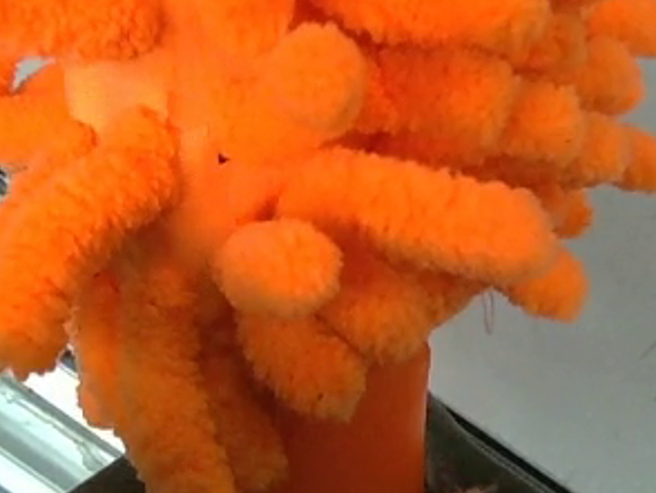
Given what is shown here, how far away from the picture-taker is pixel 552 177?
0.100 meters

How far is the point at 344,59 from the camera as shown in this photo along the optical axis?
76mm

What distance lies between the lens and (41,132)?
86 millimetres

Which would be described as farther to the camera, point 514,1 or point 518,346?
point 518,346

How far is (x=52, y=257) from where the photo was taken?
7.4cm

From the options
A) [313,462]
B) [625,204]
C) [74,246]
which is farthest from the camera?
[625,204]

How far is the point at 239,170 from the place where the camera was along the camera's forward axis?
8.2 centimetres

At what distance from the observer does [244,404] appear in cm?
9.1

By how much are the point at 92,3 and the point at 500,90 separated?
3.8 centimetres

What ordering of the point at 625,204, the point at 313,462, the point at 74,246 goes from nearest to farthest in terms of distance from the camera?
the point at 74,246, the point at 313,462, the point at 625,204

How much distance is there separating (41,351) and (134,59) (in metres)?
0.028

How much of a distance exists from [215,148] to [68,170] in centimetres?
1.3

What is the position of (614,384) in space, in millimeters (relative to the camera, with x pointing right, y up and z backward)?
(82, -40, -252)

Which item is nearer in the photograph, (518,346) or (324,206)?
(324,206)

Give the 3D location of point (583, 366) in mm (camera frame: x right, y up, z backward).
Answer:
(73, -35, -251)

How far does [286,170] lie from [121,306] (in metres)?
0.021

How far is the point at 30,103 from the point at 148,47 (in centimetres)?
1.6

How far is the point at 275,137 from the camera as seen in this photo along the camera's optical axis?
7.9 cm

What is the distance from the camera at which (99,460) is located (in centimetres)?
25.0

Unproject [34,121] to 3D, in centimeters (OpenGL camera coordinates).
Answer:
(-2.9, 1.2, -8.7)

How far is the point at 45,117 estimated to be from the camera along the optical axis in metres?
0.087

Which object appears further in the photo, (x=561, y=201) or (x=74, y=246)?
(x=561, y=201)

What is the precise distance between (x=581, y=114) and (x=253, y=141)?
0.125 feet
